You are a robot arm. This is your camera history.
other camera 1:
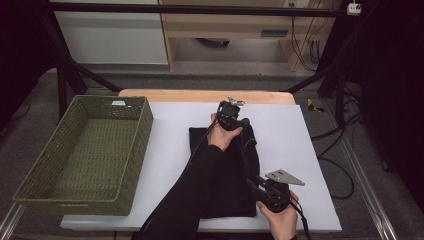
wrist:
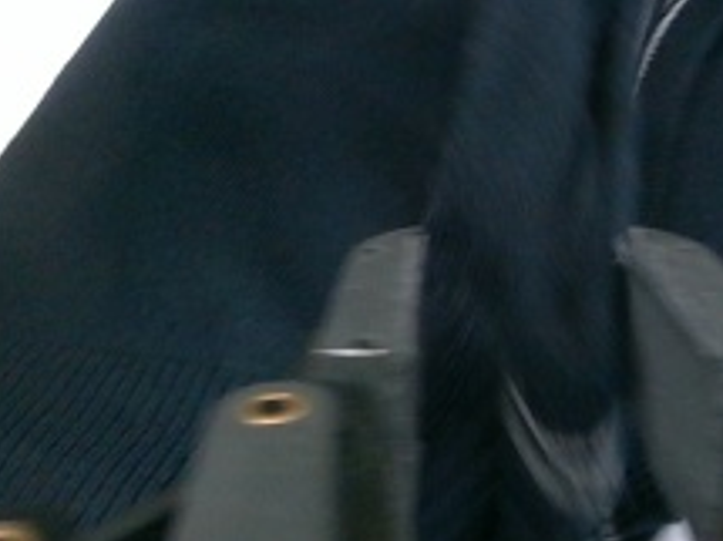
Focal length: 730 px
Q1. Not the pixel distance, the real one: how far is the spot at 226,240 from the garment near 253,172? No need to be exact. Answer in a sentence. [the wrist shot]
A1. The segment joining the spot at 226,240 and the garment near 253,172 has a length of 2 cm.

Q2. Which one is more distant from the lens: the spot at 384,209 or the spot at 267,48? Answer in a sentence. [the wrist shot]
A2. Given the spot at 384,209 and the spot at 267,48, the farther one from the lens is the spot at 267,48.

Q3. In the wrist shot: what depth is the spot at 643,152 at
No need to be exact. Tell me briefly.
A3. The spot at 643,152 is at a depth of 17 cm.

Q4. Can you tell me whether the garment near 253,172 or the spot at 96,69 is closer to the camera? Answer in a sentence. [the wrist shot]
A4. Of the spot at 96,69 and the garment near 253,172, the one nearer the lens is the garment near 253,172.

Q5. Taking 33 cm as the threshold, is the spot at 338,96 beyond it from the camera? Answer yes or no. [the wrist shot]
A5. No.

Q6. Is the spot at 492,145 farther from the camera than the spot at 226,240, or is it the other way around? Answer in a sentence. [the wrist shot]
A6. Comparing the spot at 226,240 and the spot at 492,145, the more distant object is the spot at 226,240.

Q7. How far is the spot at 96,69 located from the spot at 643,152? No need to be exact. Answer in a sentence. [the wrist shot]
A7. From the spot at 96,69 to the spot at 643,152 it is 16 cm.

